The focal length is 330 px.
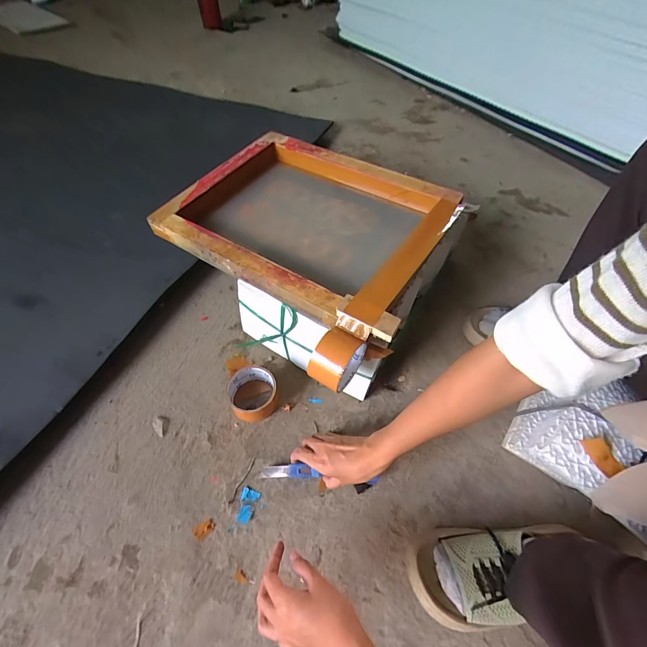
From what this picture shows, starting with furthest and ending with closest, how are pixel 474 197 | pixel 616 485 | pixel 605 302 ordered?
pixel 474 197, pixel 616 485, pixel 605 302

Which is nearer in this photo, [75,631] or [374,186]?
[75,631]

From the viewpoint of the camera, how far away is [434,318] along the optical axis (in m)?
0.667

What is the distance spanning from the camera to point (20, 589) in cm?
43.0

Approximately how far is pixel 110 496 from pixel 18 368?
0.913ft

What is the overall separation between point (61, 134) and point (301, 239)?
89.7 cm

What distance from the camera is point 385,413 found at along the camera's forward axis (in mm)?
571

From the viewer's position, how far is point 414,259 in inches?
20.82

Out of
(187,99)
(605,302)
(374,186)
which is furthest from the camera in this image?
(187,99)

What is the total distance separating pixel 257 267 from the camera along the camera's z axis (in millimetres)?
526

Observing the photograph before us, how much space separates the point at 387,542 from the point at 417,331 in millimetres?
360

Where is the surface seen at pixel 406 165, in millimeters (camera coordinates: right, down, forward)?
(261, -498, 1045)

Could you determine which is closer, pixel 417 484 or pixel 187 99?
pixel 417 484

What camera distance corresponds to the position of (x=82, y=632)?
1.337 ft

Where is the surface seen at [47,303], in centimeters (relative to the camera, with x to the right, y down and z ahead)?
(-56.2, -4.1, 67.8)

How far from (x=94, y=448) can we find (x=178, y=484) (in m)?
0.155

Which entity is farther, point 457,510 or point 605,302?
point 457,510

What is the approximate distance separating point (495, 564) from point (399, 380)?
29.1 cm

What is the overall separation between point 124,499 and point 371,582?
0.371 m

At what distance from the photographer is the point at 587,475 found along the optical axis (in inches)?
16.74

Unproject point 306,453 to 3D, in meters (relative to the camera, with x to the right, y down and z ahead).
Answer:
(-0.024, 0.181, 0.463)

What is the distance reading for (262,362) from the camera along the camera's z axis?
24.66 inches

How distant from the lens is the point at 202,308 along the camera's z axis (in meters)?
0.693
